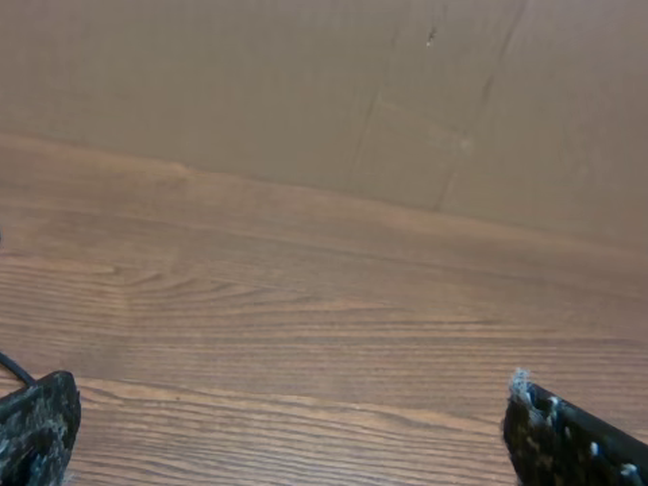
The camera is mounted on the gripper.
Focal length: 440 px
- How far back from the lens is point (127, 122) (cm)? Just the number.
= 54.8
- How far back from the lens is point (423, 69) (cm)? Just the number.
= 56.4
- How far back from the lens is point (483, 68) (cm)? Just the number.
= 57.4
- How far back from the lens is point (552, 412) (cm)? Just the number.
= 8.2
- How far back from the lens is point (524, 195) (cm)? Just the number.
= 67.6
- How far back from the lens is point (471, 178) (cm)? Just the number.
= 65.2
